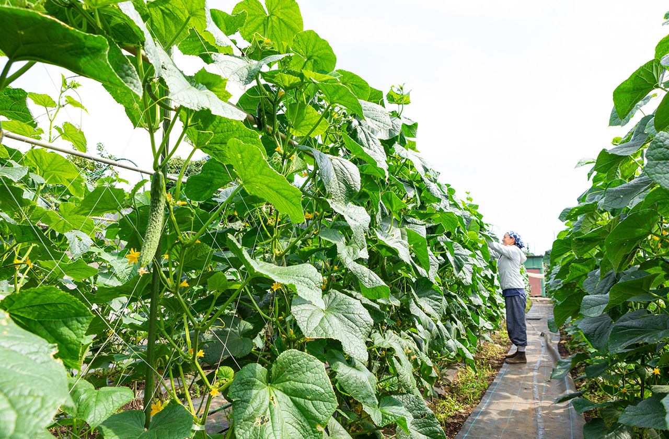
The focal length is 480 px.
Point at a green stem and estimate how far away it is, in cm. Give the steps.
Pixel: (212, 217)
Endpoints: (186, 246), (240, 185)
Size in pixels = sqrt((240 - 186)**2 + (246 - 185)**2) = 81 px
Actual size ~ 17.6 cm
Depth = focal length * actual size / size in pixels = 480 * 17.6 / 81 = 104.3 cm
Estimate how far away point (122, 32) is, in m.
0.926
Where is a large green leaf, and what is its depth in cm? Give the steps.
Pixel: (284, 274)
Endpoints: (228, 245), (322, 291)
Size in pixels = sqrt((322 - 228)**2 + (291 - 245)**2) = 105 px
Actual size ~ 22.4 cm
Depth = focal length * actual size / size in pixels = 480 * 22.4 / 105 = 102.4 cm
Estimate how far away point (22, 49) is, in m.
0.647
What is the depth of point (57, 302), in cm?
69.8
